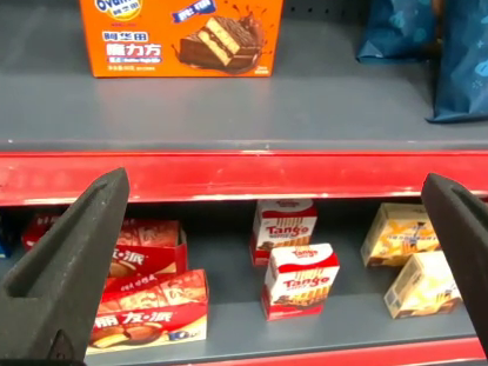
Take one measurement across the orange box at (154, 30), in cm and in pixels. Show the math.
Real span ≈ 16.1 cm
Opposite edges: (85, 30), (278, 30)
Span in the image = 278 - 85 = 193 px
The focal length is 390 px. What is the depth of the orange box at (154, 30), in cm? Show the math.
Depth = focal length * real span / span in the image = 390 * 16.1 / 193 = 32.5 cm
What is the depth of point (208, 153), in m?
0.280
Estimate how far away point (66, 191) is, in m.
0.268
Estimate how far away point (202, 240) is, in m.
0.693
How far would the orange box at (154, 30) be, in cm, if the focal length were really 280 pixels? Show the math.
Depth = focal length * real span / span in the image = 280 * 16.1 / 193 = 23.4 cm
